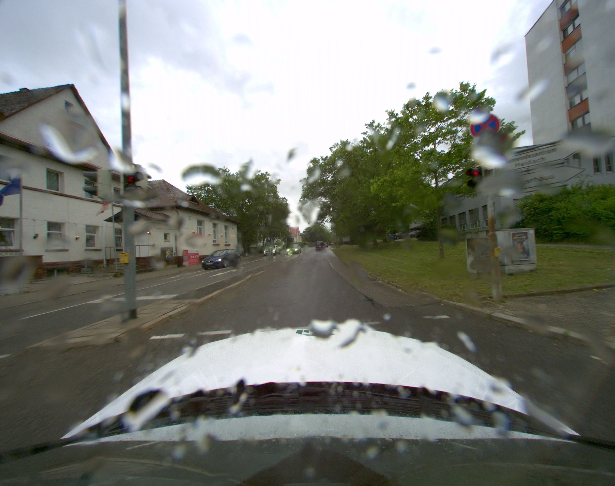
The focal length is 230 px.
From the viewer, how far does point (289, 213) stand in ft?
139

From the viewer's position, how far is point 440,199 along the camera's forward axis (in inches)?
438

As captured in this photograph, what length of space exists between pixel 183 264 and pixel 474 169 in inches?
860

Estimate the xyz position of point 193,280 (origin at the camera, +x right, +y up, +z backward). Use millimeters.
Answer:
(-5724, -1854, -11169)

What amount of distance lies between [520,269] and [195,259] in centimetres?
2261

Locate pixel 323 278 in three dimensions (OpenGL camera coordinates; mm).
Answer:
(486, -1567, -9955)

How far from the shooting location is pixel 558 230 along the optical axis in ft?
49.1

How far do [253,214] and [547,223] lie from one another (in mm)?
33091

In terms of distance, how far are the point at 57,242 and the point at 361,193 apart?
2293cm

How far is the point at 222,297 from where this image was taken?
6528mm

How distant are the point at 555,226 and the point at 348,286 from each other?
16300 millimetres

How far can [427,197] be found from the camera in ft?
39.2

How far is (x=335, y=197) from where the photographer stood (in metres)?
24.9

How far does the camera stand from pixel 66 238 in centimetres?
1607

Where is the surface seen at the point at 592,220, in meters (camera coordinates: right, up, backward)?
(16.35, 1.20, -13.42)

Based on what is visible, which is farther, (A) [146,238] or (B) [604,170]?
(B) [604,170]

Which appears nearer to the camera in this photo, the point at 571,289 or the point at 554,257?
the point at 571,289

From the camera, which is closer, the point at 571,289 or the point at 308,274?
the point at 571,289

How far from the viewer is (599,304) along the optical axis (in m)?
4.49

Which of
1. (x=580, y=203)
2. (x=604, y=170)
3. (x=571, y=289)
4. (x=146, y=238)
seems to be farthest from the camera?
(x=604, y=170)

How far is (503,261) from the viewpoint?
723cm

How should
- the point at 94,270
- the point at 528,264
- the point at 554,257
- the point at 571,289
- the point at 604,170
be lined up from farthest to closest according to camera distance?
1. the point at 604,170
2. the point at 94,270
3. the point at 554,257
4. the point at 528,264
5. the point at 571,289

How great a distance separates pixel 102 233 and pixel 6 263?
701 centimetres
